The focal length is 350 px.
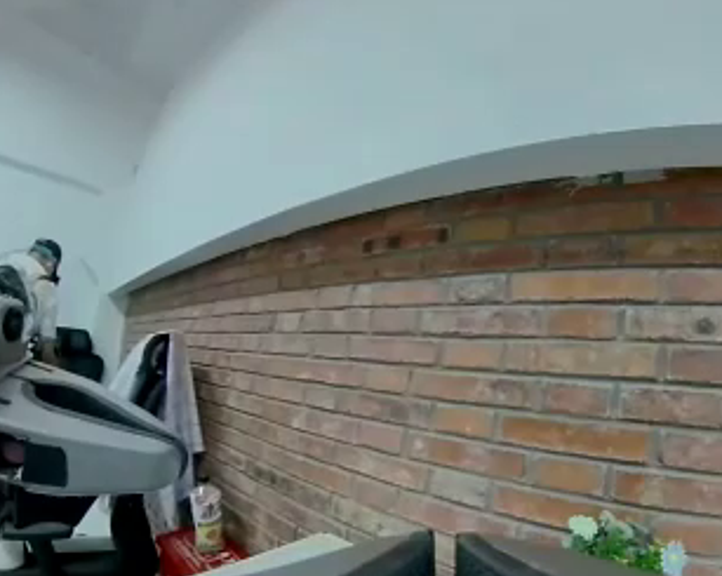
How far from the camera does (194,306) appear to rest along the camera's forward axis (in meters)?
1.538

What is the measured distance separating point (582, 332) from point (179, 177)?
1679 mm

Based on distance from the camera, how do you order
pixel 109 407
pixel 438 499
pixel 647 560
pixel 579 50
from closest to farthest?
pixel 109 407
pixel 647 560
pixel 579 50
pixel 438 499

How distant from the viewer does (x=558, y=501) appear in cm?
41.8

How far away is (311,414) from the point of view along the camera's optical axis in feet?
2.770

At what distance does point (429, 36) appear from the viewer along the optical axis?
0.683m

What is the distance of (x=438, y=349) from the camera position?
648mm

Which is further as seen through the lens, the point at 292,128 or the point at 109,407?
the point at 292,128

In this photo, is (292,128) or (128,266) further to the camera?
(128,266)

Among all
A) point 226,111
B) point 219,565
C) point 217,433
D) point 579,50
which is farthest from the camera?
point 226,111

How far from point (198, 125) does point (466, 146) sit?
1486 mm

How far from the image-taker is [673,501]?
0.309 meters

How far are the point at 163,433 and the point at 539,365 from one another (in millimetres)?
514

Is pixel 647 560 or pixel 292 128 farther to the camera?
pixel 292 128

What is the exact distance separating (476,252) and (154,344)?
101.8cm

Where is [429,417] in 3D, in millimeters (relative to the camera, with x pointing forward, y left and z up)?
(618, -122, -238)

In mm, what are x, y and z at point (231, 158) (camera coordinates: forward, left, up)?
(1172, 427, 425)

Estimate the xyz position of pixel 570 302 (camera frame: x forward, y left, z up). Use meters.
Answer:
(0.503, -0.330, -0.014)

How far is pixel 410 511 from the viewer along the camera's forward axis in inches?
23.12

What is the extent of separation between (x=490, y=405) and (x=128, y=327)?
2.622 m

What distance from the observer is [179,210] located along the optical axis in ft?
4.769

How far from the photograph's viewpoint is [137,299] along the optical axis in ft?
7.606

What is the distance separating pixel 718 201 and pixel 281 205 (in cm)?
87.5
